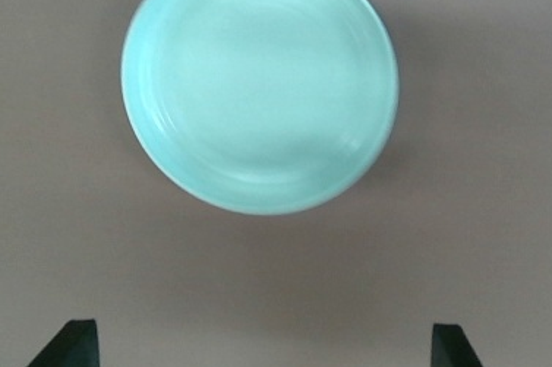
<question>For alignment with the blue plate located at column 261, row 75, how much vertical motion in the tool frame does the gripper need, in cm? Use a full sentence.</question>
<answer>The gripper's vertical error to the blue plate located at column 261, row 75, expressed in its own frame, is 7.2 cm up.</answer>
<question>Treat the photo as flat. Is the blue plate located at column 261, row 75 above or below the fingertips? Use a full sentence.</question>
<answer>The blue plate located at column 261, row 75 appears above the fingertips in the photo.</answer>
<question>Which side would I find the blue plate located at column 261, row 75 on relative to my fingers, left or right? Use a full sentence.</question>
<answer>With respect to the fingers, the blue plate located at column 261, row 75 is located on the left.</answer>
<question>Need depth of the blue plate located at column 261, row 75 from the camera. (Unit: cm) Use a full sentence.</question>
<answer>The blue plate located at column 261, row 75 has a depth from the camera of 42.5 cm.</answer>
